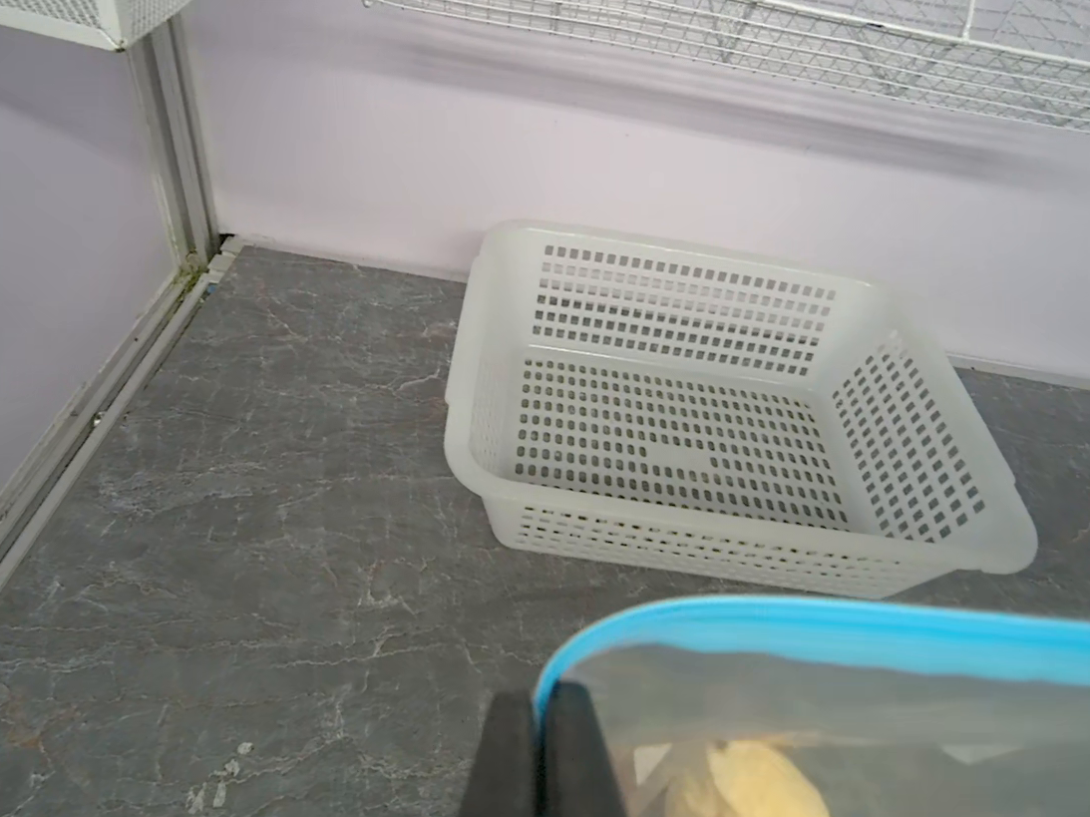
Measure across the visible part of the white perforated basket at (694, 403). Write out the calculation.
Actual size ≈ 35.5 cm
Edge pixels: (449, 374), (1002, 454)
Size in the image = √((1002 − 449)² + (454 − 374)²) = 559 px
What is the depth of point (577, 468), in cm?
50.5
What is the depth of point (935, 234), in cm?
63.2
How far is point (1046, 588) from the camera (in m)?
0.495
